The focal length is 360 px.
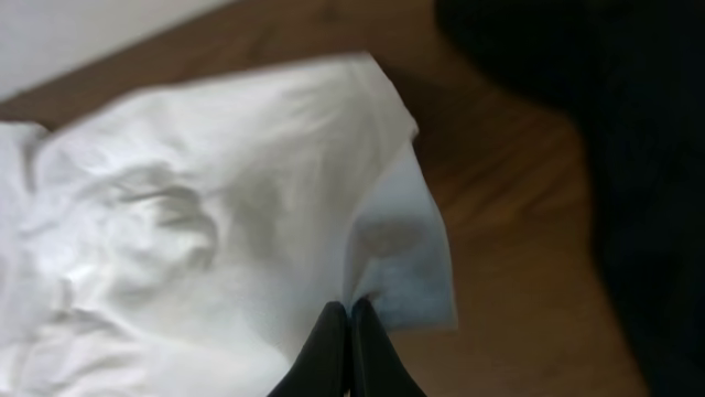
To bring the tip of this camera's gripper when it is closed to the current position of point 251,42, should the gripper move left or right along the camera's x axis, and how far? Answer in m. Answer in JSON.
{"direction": "left", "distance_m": 0.110}

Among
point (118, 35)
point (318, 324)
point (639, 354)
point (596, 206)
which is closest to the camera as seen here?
point (318, 324)

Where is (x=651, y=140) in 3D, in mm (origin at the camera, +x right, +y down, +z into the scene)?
(232, -43, 271)

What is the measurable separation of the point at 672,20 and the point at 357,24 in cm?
27.1

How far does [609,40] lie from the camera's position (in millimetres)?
296

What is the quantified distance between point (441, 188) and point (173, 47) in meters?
0.36

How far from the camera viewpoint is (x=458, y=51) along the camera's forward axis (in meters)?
0.34

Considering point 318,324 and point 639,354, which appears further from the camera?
point 639,354

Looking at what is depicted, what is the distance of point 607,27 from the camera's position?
11.76 inches

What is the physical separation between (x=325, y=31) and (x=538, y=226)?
286mm

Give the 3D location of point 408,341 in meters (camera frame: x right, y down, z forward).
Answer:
(0.048, 0.117, 0.288)

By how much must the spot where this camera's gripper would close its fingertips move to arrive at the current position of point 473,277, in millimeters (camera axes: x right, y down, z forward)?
(101, 30, 194)

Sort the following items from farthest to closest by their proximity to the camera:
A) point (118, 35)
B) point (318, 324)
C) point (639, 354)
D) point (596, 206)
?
1. point (118, 35)
2. point (596, 206)
3. point (639, 354)
4. point (318, 324)

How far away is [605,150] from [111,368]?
17.27 inches

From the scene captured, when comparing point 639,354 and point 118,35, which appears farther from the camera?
point 118,35

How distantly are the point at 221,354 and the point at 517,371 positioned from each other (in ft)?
0.74

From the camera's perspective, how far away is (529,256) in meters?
0.28

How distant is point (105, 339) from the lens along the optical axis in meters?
0.30

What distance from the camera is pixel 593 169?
0.28 m

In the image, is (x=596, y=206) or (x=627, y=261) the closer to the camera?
(x=627, y=261)

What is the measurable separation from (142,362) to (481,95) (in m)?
0.37

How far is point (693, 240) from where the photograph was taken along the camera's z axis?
24.9 centimetres

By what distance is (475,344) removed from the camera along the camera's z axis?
0.28 metres

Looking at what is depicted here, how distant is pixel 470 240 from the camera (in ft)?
0.97

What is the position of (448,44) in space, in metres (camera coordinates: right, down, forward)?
(0.097, -0.148, 0.346)

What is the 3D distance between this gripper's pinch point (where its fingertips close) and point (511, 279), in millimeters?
229

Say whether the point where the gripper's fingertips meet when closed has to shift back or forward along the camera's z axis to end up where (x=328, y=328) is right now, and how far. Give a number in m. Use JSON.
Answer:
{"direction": "back", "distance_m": 0.019}
